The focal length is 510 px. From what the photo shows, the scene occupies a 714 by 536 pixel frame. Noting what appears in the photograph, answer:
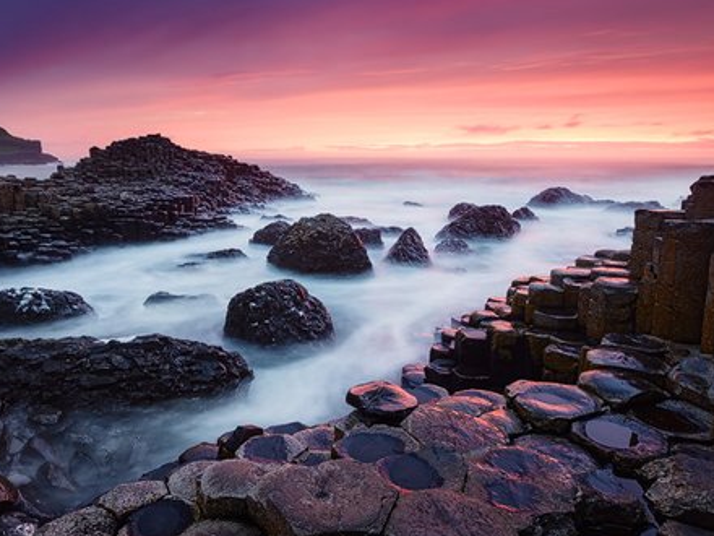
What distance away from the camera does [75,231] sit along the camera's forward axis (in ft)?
55.9

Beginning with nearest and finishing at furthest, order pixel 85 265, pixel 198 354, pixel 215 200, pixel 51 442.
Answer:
pixel 51 442 → pixel 198 354 → pixel 85 265 → pixel 215 200

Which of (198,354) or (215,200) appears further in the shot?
(215,200)

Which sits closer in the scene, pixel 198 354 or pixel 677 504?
pixel 677 504

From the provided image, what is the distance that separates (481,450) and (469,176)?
6364 cm

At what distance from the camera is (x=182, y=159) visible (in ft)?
116

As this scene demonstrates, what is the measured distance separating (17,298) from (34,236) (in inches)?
311

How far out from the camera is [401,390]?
4.79m

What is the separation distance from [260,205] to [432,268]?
62.5 feet

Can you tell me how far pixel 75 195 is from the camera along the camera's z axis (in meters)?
20.6

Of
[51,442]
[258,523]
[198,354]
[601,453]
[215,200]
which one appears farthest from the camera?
[215,200]

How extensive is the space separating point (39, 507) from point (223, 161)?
121 ft

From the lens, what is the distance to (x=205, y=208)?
25.6m

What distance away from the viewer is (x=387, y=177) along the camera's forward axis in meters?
61.3

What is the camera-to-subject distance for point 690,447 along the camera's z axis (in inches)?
149

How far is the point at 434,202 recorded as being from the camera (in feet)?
124

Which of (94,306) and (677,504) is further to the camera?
(94,306)

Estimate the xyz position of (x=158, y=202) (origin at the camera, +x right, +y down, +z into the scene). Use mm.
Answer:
(-8383, -2770, 20829)

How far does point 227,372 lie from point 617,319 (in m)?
4.93

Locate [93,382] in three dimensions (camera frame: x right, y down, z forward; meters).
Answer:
(-3.38, 1.46, 6.29)

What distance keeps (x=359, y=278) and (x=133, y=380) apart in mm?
7749

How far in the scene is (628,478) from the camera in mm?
3638

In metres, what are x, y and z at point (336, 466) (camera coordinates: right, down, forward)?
(-0.13, 1.21, 3.14)
